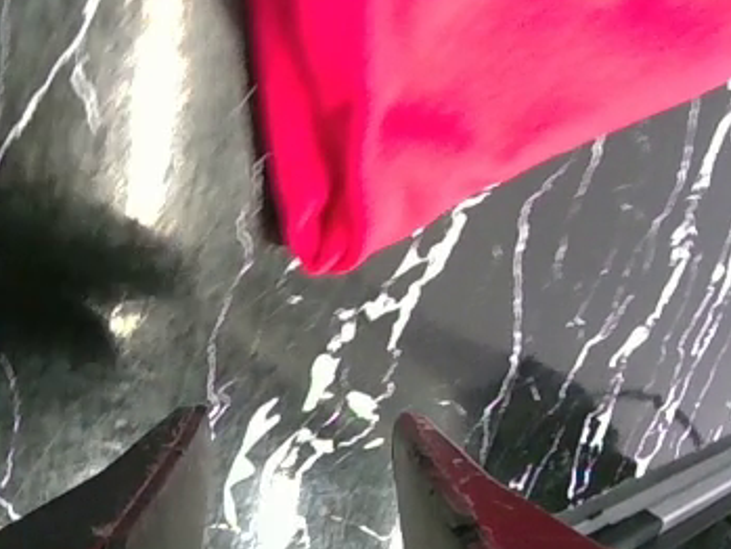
Prompt: Looking at this photo, is the spot at (482, 227) or the spot at (528, 334) farther from where the picture was taken?
(a) the spot at (482, 227)
(b) the spot at (528, 334)
Response: b

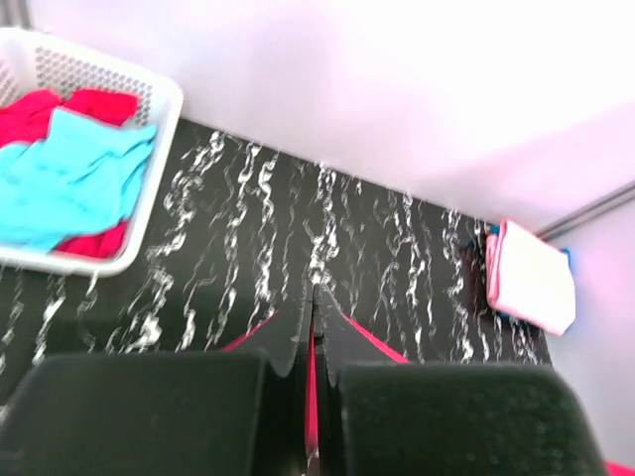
Prompt: Looking at this photo, is the spot at (357, 59) or the spot at (611, 329) farther from where the picture was taken?
(a) the spot at (611, 329)
(b) the spot at (357, 59)
Response: a

